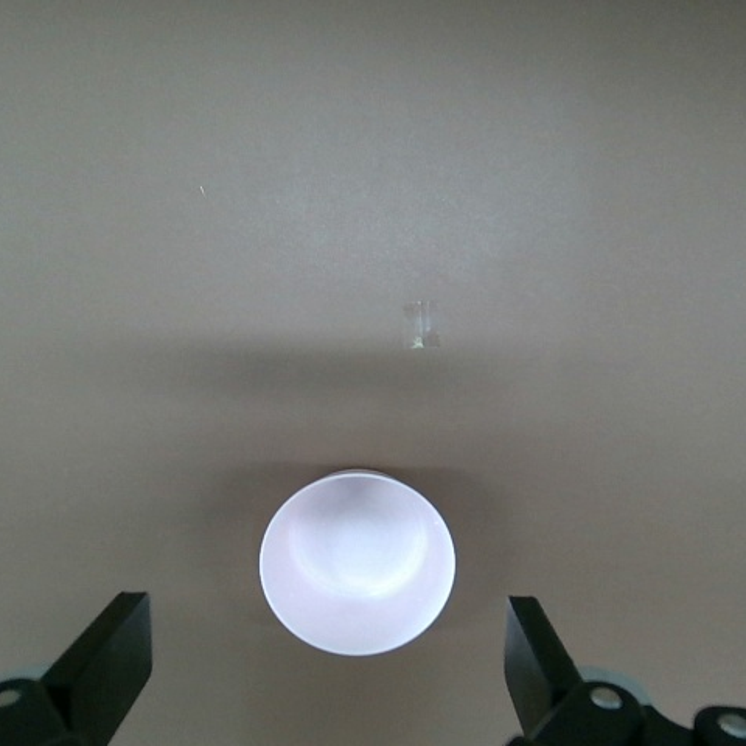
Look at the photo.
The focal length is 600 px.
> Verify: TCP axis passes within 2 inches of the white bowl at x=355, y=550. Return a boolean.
false
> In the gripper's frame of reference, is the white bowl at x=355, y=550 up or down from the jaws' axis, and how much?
down: 3.0 inches
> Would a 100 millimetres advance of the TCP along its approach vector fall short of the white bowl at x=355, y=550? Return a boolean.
true
